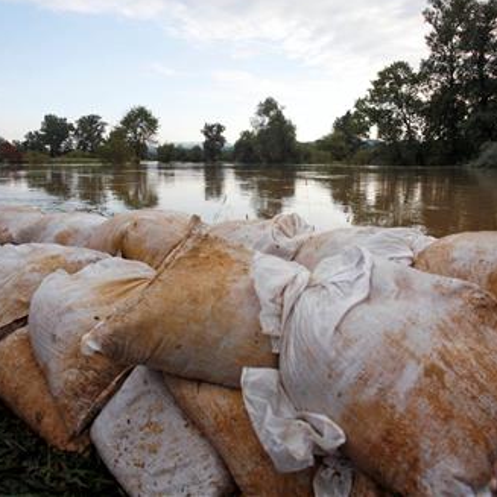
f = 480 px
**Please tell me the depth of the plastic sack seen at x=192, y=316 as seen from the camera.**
It's roughly 101.1 centimetres from the lens.

